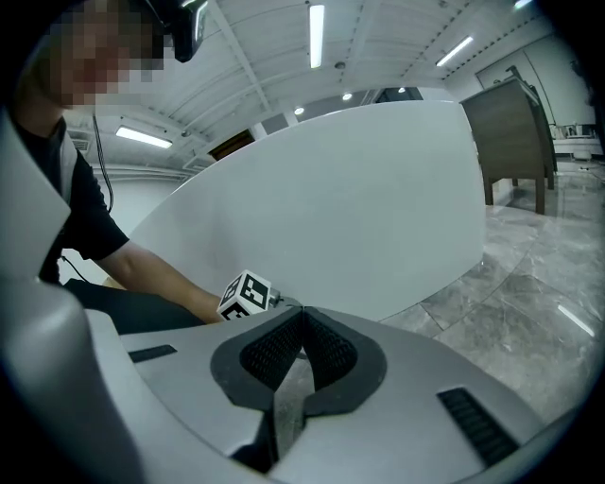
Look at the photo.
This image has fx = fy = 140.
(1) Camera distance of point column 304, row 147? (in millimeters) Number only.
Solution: 275
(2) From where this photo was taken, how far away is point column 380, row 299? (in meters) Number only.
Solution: 0.370
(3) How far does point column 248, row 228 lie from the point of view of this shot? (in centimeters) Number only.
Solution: 31.6
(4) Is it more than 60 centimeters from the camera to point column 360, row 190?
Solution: No.
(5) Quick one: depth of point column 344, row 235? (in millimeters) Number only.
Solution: 323
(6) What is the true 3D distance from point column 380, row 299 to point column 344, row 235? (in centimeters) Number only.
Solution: 23.0
